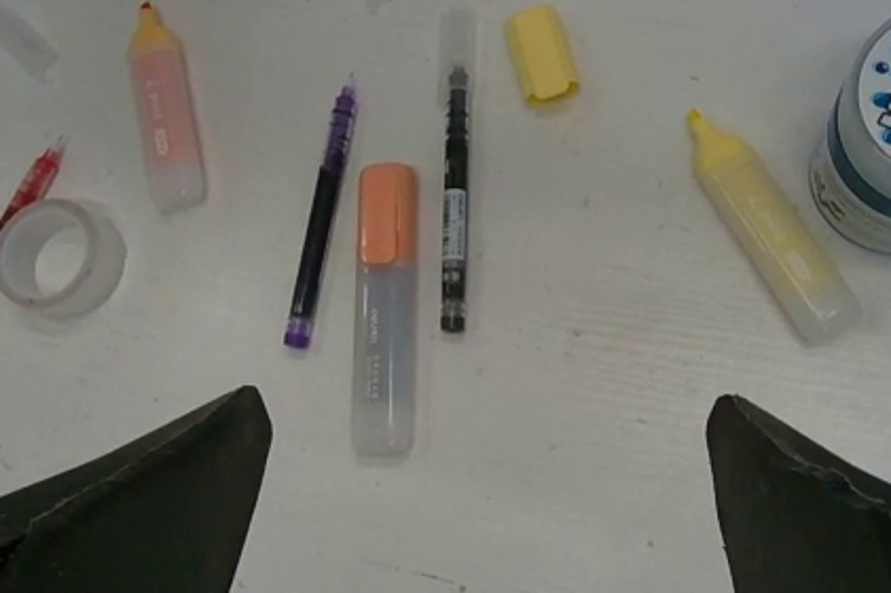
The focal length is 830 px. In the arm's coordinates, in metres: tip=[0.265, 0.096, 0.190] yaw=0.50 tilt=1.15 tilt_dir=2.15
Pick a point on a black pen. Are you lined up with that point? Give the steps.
Black pen: at (458, 24)
Spot straight below the gripper: (586, 479)
Error right in the image ≈ -0.054 m
Error up in the image ≈ 0.196 m
Image right, in the arm's axes = (cos(yaw), sin(yaw)) = (cos(0.50), sin(0.50)) = (0.878, 0.479)
Image up, in the arm's axes = (-sin(yaw), cos(yaw)) = (-0.479, 0.878)
Move = error right * image right + error up * image up = -0.054 * (0.878, 0.479) + 0.196 * (-0.479, 0.878) = (-0.141, 0.146) m
New position = tip + move = (0.265, 0.096) + (-0.141, 0.146) = (0.124, 0.242) m
Distance to move = sqrt((-0.141)^2 + 0.146^2) = 0.203 m
Lined up (within 0.02 m)? 0.203 >= 0.02, so no
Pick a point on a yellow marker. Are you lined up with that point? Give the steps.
Yellow marker: at (748, 202)
Spot straight below the gripper: (586, 479)
Error right in the image ≈ 0.064 m
Error up in the image ≈ 0.103 m
Image right, in the arm's axes = (cos(yaw), sin(yaw)) = (cos(0.50), sin(0.50)) = (0.878, 0.479)
Image up, in the arm's axes = (-sin(yaw), cos(yaw)) = (-0.479, 0.878)
Move = error right * image right + error up * image up = 0.064 * (0.878, 0.479) + 0.103 * (-0.479, 0.878) = (0.007, 0.121) m
New position = tip + move = (0.265, 0.096) + (0.007, 0.121) = (0.272, 0.217) m
Distance to move = sqrt(0.007^2 + 0.121^2) = 0.121 m
Lined up (within 0.02 m)? 0.121 >= 0.02, so no
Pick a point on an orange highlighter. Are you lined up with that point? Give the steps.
Orange highlighter: at (386, 250)
Spot straight below the gripper: (586, 479)
Error right in the image ≈ -0.077 m
Error up in the image ≈ 0.089 m
Image right, in the arm's axes = (cos(yaw), sin(yaw)) = (cos(0.50), sin(0.50)) = (0.878, 0.479)
Image up, in the arm's axes = (-sin(yaw), cos(yaw)) = (-0.479, 0.878)
Move = error right * image right + error up * image up = -0.077 * (0.878, 0.479) + 0.089 * (-0.479, 0.878) = (-0.110, 0.041) m
New position = tip + move = (0.265, 0.096) + (-0.110, 0.041) = (0.155, 0.137) m
Distance to move = sqrt((-0.110)^2 + 0.041^2) = 0.117 m
Lined up (within 0.02 m)? 0.117 >= 0.02, so no
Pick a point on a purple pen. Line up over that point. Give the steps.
Purple pen: at (343, 109)
Spot straight below the gripper: (586, 479)
Error right in the image ≈ -0.101 m
Error up in the image ≈ 0.157 m
Image right, in the arm's axes = (cos(yaw), sin(yaw)) = (cos(0.50), sin(0.50)) = (0.878, 0.479)
Image up, in the arm's axes = (-sin(yaw), cos(yaw)) = (-0.479, 0.878)
Move = error right * image right + error up * image up = -0.101 * (0.878, 0.479) + 0.157 * (-0.479, 0.878) = (-0.164, 0.089) m
New position = tip + move = (0.265, 0.096) + (-0.164, 0.089) = (0.101, 0.185) m
Distance to move = sqrt((-0.164)^2 + 0.089^2) = 0.187 m
Lined up before moving (within 0.02 m)? 0.187 >= 0.02, so no
